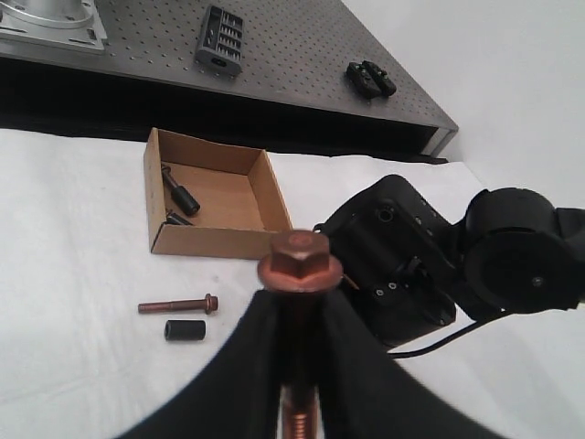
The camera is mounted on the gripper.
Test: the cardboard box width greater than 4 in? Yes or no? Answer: yes
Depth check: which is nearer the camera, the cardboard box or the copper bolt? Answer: The copper bolt is closer.
